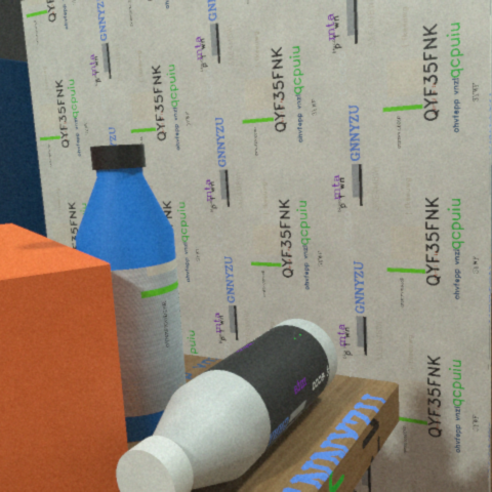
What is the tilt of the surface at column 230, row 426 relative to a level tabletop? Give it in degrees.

63 degrees

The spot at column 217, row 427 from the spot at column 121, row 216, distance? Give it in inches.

5.0 in

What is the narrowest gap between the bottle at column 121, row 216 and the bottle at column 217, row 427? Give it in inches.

0.9 in

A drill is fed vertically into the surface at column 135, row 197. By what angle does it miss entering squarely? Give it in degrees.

65 degrees

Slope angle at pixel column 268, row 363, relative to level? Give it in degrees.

31 degrees

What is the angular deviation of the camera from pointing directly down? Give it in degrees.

81 degrees

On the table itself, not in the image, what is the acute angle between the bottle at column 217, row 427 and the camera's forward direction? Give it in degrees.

29 degrees

